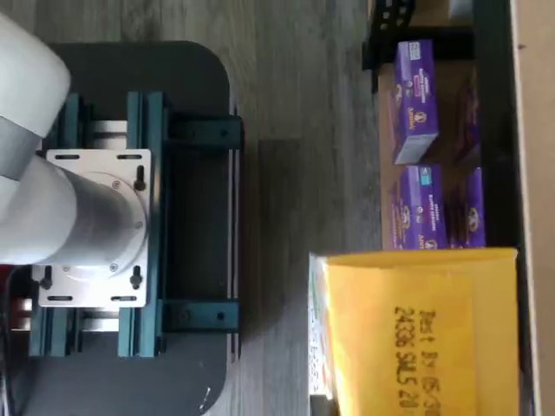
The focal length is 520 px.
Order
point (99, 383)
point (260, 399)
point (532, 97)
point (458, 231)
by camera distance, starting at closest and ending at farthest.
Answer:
point (532, 97), point (99, 383), point (458, 231), point (260, 399)

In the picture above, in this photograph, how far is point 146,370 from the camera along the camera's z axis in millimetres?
669

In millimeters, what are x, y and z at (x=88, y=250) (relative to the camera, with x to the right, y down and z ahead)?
(-197, 33, 527)

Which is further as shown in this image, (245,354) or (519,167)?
(245,354)

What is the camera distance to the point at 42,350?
62.8cm

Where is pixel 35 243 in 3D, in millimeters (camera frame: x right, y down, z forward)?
(-203, 22, 430)

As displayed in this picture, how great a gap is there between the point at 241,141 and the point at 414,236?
0.27 metres

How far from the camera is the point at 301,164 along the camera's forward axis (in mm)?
1027

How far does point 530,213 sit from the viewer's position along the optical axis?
0.28m

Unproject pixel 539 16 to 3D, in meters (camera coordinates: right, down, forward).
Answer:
(0.140, -0.111, 0.289)

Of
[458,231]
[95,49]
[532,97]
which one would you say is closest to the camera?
[532,97]

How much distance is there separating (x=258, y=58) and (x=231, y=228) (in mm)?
499

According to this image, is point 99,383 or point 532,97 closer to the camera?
point 532,97

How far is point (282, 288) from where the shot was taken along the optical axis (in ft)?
3.27

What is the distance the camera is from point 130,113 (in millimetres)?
651

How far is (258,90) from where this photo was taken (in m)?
1.05

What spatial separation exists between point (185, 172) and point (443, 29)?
515 mm

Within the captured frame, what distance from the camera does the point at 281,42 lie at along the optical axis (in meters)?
1.06

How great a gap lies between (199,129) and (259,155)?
1.183 feet

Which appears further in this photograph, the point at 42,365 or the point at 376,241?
the point at 376,241

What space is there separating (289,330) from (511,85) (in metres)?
0.75

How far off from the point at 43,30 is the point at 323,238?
2.395ft

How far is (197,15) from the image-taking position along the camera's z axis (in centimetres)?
108.6
